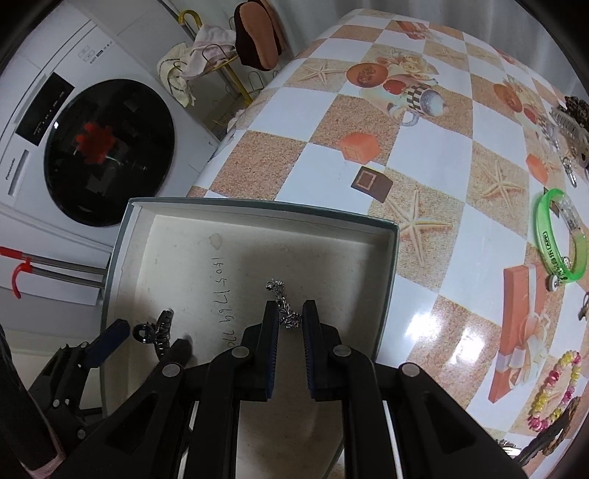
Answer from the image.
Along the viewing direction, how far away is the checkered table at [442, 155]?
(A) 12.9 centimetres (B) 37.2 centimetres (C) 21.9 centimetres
(A) 12.9 centimetres
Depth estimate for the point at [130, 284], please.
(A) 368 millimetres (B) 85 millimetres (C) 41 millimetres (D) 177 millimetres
(D) 177 millimetres
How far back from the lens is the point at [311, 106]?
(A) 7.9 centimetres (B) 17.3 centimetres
(B) 17.3 centimetres
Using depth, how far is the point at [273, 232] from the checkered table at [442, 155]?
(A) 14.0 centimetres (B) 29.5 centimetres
(A) 14.0 centimetres
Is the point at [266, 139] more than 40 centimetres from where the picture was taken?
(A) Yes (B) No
(B) No
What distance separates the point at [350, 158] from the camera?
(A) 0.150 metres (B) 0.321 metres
(A) 0.150 metres
